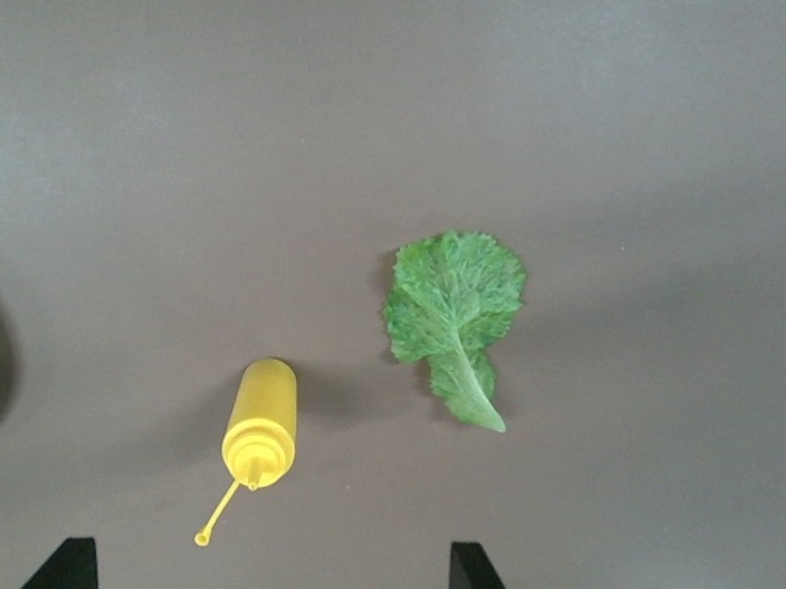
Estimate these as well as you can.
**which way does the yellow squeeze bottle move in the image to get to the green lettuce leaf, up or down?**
Up.

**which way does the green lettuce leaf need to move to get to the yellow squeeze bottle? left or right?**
Left.

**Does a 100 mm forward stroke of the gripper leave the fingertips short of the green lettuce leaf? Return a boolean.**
True

